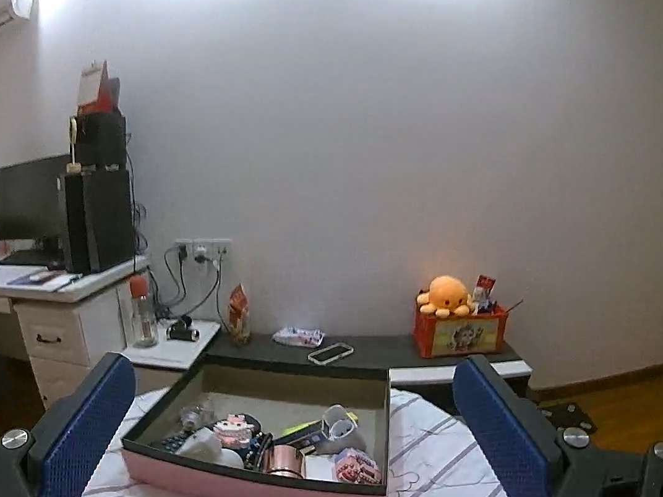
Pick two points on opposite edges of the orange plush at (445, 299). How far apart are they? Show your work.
True size ≈ 14.4 cm
Edges: (444, 275), (447, 317)
Size in the image = √((447 − 444)² + (317 − 275)²) = 42 px
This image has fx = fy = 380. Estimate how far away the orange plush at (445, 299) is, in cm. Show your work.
Depth = focal length × true size / size in the image = 380 × 14.4 / 42 = 130.3 cm
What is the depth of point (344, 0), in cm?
127.0
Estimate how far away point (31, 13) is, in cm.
140.0
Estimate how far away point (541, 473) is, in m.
0.062
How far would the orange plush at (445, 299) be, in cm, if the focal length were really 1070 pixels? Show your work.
Depth = focal length × true size / size in the image = 1070 × 14.4 / 42 = 366.9 cm
